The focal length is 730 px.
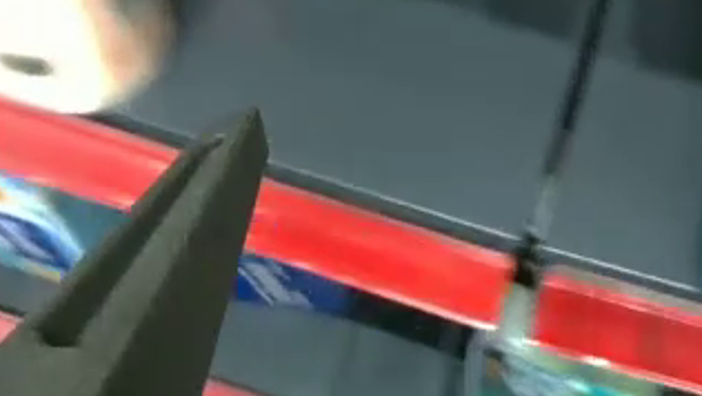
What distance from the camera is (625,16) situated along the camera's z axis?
1.285ft

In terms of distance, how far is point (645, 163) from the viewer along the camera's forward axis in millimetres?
338

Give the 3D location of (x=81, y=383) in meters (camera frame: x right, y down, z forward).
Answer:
(-0.026, 0.019, 0.081)

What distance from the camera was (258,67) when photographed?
0.390m

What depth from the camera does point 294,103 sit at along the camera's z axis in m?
0.376

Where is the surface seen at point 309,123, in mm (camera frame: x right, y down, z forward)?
(-18, -37, 368)

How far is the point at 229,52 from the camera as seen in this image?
398mm

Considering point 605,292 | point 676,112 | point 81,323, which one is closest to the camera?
point 81,323

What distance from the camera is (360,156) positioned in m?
0.355

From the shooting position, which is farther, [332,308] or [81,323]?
[332,308]

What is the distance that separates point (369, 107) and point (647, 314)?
0.547ft

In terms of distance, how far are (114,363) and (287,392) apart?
26.34 inches

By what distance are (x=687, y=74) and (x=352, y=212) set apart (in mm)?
194

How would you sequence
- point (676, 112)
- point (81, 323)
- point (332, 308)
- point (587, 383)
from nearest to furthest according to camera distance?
point (81, 323) < point (676, 112) < point (587, 383) < point (332, 308)

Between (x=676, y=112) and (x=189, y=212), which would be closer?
(x=189, y=212)

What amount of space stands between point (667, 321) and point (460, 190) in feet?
0.360

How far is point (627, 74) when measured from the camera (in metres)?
0.369

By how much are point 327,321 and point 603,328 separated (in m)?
0.473

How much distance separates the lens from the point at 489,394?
1.975 feet

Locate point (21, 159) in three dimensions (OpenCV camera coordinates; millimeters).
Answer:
(-161, -20, 399)

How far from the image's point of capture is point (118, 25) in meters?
0.348

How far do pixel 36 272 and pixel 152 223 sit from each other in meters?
0.781

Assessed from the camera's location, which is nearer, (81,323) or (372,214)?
(81,323)
